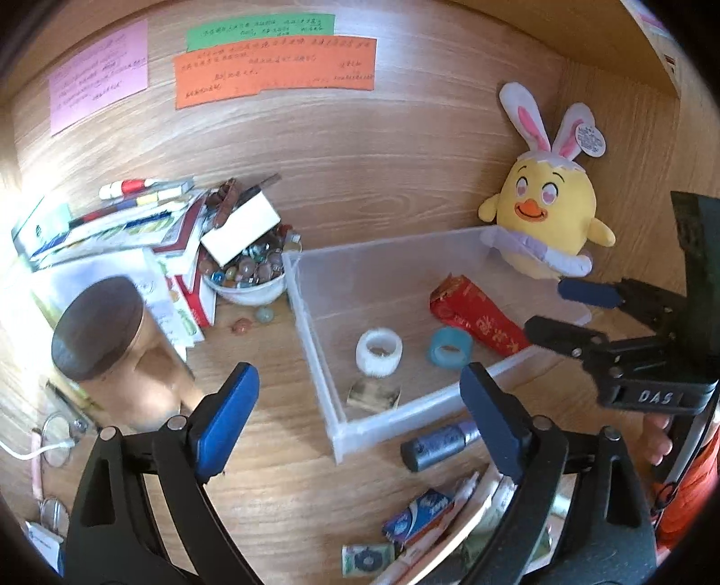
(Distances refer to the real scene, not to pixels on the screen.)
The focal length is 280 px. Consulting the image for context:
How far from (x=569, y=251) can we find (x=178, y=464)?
1.293ft

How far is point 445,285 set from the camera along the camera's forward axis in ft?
0.93

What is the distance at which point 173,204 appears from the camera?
0.17 m

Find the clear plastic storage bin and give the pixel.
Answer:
(383,418)

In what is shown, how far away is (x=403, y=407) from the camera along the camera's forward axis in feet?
0.46

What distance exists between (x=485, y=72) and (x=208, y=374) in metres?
0.47

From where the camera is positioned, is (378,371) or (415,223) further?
(415,223)

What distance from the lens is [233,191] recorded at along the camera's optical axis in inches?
8.59

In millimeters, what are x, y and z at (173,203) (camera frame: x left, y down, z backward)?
(145, -69, -172)

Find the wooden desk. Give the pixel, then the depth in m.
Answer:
[279, 472], 0.168 m

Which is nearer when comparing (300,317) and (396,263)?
(300,317)

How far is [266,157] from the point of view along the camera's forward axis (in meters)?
0.26

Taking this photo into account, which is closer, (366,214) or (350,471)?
(350,471)

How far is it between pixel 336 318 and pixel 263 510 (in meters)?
0.19

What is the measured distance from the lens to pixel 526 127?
0.28 metres

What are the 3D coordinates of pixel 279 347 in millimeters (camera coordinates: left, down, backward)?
(77, 53, -253)

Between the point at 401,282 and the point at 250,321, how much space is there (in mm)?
166

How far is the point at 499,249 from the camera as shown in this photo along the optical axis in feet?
1.01

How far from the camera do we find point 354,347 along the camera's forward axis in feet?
0.84
